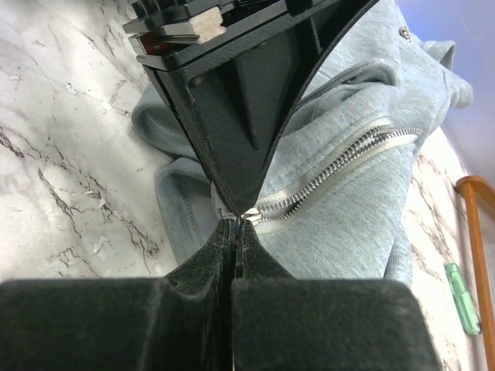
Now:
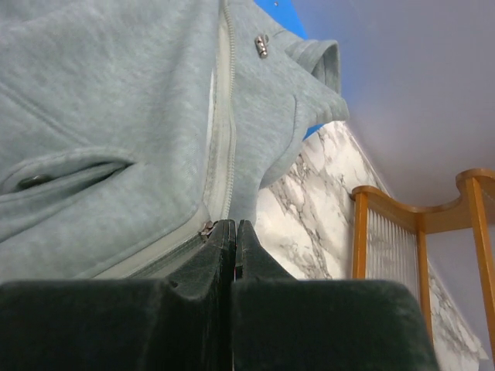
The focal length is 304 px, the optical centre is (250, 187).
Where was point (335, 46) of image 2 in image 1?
[453, 47]
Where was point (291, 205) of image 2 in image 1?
[413, 180]
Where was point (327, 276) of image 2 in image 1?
[447, 249]
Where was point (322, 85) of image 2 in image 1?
[450, 72]
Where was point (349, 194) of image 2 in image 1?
[453, 185]
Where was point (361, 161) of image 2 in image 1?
[457, 160]
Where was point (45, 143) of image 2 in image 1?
hidden
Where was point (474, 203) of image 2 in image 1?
out of view
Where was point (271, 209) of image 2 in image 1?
hidden
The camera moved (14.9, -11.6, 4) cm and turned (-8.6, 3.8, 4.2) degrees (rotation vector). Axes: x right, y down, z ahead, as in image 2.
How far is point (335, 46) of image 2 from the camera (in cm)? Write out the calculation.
In image 1: (453, 47)
Lens distortion: small
With the camera's turn undone = (453, 47) rotated by (8.6, -3.8, -4.2) degrees = (428, -20)
Parallax in x = 428 - 335 = 93 px
Pixels from centre = 428 - 250 = 178 px
Depth = (focal length × move right - pixels from centre × move ahead) / parallax = (304 × 14.9 - 178 × 4) / 93 = (4529.6 - 712) / 93 = 3817.6 / 93 = 41.0 cm
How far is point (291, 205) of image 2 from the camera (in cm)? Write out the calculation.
In image 1: (413, 180)
Lens distortion: small
With the camera's turn undone = (413, 180) rotated by (8.6, -3.8, -4.2) degrees = (388, 124)
Parallax in x = 388 - 291 = 97 px
Pixels from centre = 388 - 250 = 138 px
Depth = (focal length × move right - pixels from centre × move ahead) / parallax = (304 × 14.9 - 138 × 4) / 97 = (4529.6 - 552) / 97 = 3977.6 / 97 = 41.0 cm
